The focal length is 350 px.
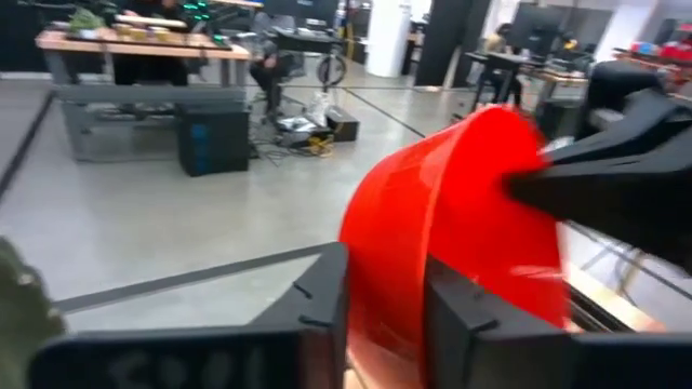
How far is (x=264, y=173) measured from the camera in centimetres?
257.4

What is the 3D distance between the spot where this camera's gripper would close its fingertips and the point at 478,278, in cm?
6.9

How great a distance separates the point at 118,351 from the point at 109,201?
2.371 metres

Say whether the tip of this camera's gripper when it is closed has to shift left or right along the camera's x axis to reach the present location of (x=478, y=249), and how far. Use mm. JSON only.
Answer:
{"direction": "right", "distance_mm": 49}

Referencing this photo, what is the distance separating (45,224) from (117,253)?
0.441 m

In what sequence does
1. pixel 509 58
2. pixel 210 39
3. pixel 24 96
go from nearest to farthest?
pixel 210 39
pixel 24 96
pixel 509 58

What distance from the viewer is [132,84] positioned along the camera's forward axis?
233.2 cm

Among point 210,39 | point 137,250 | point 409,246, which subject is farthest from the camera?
point 210,39

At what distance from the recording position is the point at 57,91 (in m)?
2.034

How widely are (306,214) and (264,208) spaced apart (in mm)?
268

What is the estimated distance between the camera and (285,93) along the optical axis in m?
3.733

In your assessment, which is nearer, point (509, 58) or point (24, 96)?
point (24, 96)

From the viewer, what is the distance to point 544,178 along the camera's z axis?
0.481 ft

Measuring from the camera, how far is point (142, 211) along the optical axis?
196.5cm

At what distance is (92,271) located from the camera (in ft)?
5.076

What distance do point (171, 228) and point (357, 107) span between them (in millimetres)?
2928

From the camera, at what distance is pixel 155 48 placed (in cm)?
213.0

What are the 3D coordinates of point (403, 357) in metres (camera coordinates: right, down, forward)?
(0.013, 0.038, 0.082)

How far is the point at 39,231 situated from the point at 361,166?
2087 mm

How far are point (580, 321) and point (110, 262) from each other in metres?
1.820

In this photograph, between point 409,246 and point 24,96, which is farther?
point 24,96

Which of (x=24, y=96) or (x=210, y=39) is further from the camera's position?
(x=24, y=96)

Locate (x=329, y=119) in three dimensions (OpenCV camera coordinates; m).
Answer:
(-0.184, -0.730, 3.255)

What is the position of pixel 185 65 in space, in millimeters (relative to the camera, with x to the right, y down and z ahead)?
(-1179, -956, 2506)

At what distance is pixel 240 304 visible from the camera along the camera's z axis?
1541 millimetres

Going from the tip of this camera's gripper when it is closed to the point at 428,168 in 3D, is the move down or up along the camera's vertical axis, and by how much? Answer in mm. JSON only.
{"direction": "up", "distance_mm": 27}

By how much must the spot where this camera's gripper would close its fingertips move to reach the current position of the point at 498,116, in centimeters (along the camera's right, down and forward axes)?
(4.7, -5.0, 2.3)
